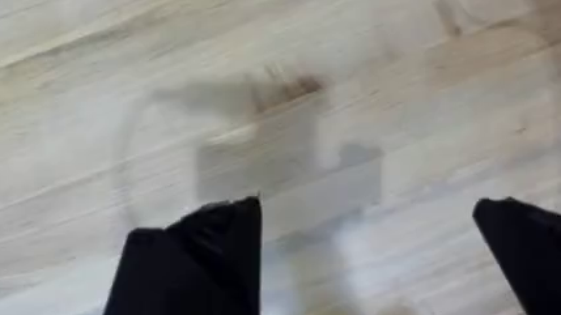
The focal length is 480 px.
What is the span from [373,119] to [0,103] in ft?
1.303

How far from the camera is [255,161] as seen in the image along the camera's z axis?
51.7 centimetres

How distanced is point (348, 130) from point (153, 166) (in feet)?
0.706

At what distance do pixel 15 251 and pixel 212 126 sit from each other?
25.3cm

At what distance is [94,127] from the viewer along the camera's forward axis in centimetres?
50.1

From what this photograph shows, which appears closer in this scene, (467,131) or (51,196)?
(51,196)

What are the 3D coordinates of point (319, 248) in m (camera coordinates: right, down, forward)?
(0.043, 0.102, 0.528)

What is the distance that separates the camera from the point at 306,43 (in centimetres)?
51.6

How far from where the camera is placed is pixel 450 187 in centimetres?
53.7

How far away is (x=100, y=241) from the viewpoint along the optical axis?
50.7cm

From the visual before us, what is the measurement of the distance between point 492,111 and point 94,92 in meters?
0.432

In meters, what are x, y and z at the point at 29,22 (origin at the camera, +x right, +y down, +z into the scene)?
(-0.262, -0.140, 0.490)

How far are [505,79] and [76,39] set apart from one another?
0.463 metres

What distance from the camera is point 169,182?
51.0 centimetres

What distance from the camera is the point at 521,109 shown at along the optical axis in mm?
540

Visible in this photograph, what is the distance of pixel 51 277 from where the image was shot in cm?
50.4

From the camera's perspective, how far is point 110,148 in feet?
1.651

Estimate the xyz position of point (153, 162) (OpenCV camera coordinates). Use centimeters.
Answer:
(-13.7, 0.6, 50.8)

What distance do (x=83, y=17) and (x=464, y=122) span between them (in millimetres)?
425

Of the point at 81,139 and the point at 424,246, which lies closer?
the point at 81,139

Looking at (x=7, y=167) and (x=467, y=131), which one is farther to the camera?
(x=467, y=131)
